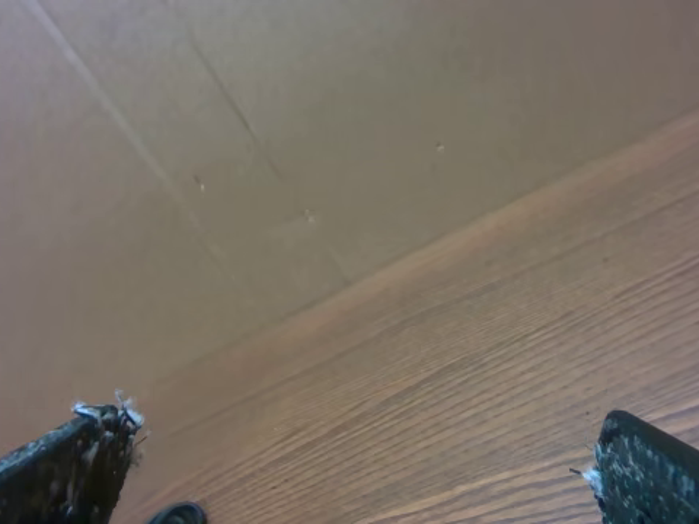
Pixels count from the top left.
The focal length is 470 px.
Operator: I'm trying to tell which is farther from the camera, the spot at pixel (680, 207) or the spot at pixel (147, 28). Tell me briefly.
Robot: the spot at pixel (147, 28)
Operator: Can you tell how far the spot at pixel (67, 125) is from the camera? Roughly is fine. Answer in a sentence.
Robot: Its depth is about 61 centimetres.
Operator: Find the distance between the spot at pixel (446, 157) and the camera. Roughly is fine. Tell me briefly.
Robot: 58 centimetres, roughly.
Operator: Depth to the spot at pixel (363, 34), please. Roughly is fine. Tell me briefly.
Robot: Depth: 53 centimetres.
Operator: Let me know the depth of the spot at pixel (367, 153). Roughly is fine. Tell me briefly.
Robot: Looks like 59 centimetres.
